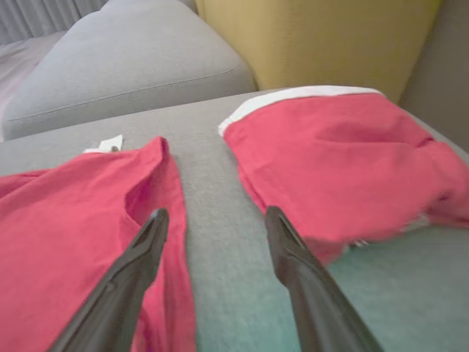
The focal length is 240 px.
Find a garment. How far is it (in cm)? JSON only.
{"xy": [342, 163], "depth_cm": 15.0}
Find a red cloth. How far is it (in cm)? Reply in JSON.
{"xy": [14, 241], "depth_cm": 17.4}
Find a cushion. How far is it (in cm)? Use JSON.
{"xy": [140, 59], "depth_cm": 51.5}
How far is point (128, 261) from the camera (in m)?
0.078
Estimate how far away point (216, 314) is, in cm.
13.2
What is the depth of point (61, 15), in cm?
271.1
